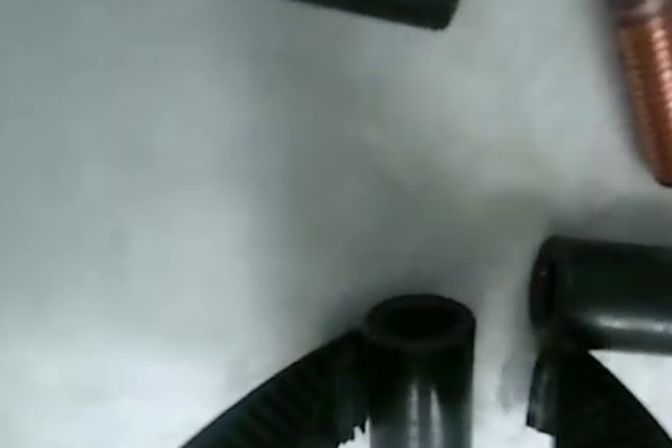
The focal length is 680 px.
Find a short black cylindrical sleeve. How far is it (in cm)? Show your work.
Position in the image: (421, 408)
Opposite edges: (368, 406), (471, 406)
Span in the image = 471 − 368 = 103 px
Physical span ≈ 1.6 cm
Distance = focal length × physical span ÷ span in the image = 680 × 1.6 ÷ 103 = 10.6 cm
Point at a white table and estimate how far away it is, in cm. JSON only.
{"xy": [96, 206], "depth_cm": 9.7}
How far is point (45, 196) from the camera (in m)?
0.095
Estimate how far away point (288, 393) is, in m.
0.101
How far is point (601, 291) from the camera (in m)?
0.098
